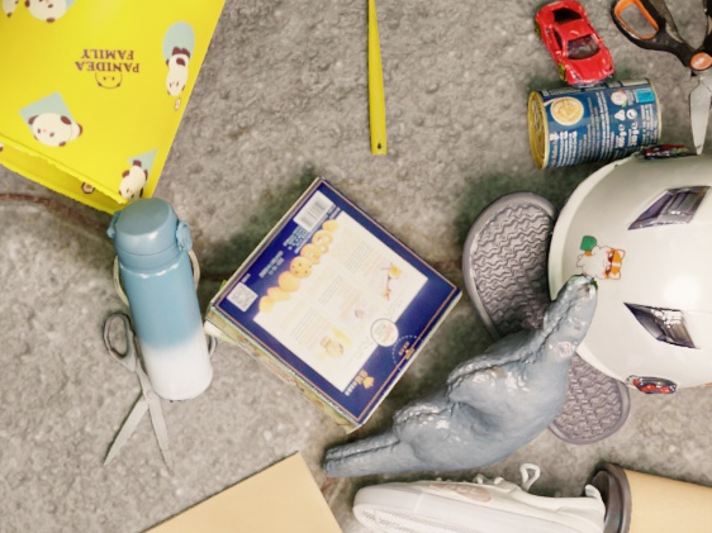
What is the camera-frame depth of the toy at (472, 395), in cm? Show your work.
Edges: (326, 475), (597, 284)
True span across the view ≈ 30.5 cm
Span in the image = √((597 − 326)² + (475 − 284)²) = 332 px
Focal length ≈ 1160 px
Depth = focal length × true span / span in the image = 1160 × 30.5 / 332 = 106.6 cm
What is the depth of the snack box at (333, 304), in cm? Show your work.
Edges: (253, 249), (407, 369)
True span across the view ≈ 18.7 cm
Span in the image = √((407 − 253)² + (369 − 249)²) = 195 px
Depth = focal length × true span / span in the image = 1160 × 18.7 / 195 = 111.2 cm
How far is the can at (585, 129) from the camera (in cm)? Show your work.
Edges: (527, 132), (660, 115)
True span across the view ≈ 12.8 cm
Span in the image = √((660 − 527)² + (132 − 115)²) = 134 px
Depth = focal length × true span / span in the image = 1160 × 12.8 / 134 = 110.8 cm
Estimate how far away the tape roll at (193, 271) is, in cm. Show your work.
Edges: (113, 281), (201, 273)
True span across the view ≈ 8.9 cm
Span in the image = √((201 − 113)² + (281 − 273)²) = 88 px
Depth = focal length × true span / span in the image = 1160 × 8.9 / 88 = 117.3 cm
